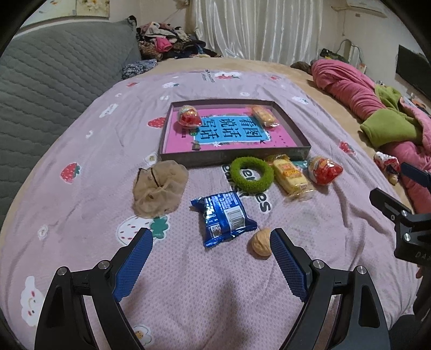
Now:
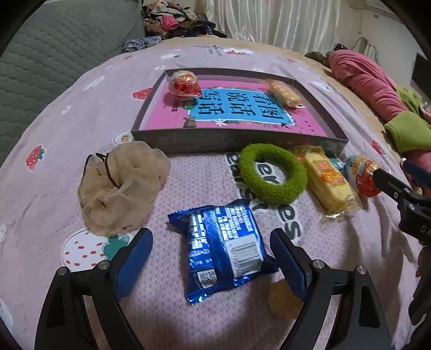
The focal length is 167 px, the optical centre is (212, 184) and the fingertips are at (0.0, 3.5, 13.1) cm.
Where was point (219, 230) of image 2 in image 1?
[220, 204]
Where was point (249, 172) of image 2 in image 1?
[236, 175]
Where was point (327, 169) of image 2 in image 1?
[288, 168]
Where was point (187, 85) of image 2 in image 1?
[192, 118]
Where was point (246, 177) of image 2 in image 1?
[235, 179]
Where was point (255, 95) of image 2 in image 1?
[241, 119]
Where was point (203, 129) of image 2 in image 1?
[205, 151]
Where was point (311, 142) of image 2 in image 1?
[282, 152]
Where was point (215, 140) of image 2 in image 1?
[214, 157]
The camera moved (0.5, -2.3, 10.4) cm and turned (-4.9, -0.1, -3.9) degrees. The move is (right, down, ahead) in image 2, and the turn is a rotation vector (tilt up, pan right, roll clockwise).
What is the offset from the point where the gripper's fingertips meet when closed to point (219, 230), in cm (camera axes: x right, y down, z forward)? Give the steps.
In image 1: (220, 204)
Lens distortion: small
Corrected for the turn = (220, 204) rotated by (4.9, 0.1, 3.9) degrees = (219, 190)
Disparity in y = 190 - 230 = -40 px
Pixels from centre = 190 - 184 = 6 px
Depth = (focal length · move down - pixels from centre · move ahead) / disparity = (167 · (-2.3) - 6 · 10.4) / (-40) = (-384.1 - 62.4) / (-40) = -446.5 / (-40) = 11.2 cm
Right of the camera = (x - centre x) · depth / focal length = (219 - 212) · 11.2 / 167 = 0.5 cm
Down from the camera = (y - centre y) · depth / focal length = (230 - 184) · 11.2 / 167 = 3.1 cm
From the fingertips = (right, down, depth) - fingertips = (0.5, 3.1, 11.2) - (0.0, 3.5, 13.1) = (0.5, -0.4, -1.9) cm
Would the fingertips close on that exact spot? yes
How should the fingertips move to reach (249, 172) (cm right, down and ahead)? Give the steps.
In image 1: (236, 175)
Lens distortion: too large to triangulate
Estimated depth ≈ 15.5 cm
Right of the camera = (x - centre x) · depth / focal length = (249 - 212) · 15.5 / 167 = 3.4 cm
Down from the camera = (y - centre y) · depth / focal length = (172 - 184) · 15.5 / 167 = -1.1 cm
From the fingertips = (right, down, depth) - fingertips = (3.4, -1.1, 15.5) - (0.0, 3.5, 13.1) = (3.4, -4.6, 2.4) cm
Would the fingertips close on that exact spot? no
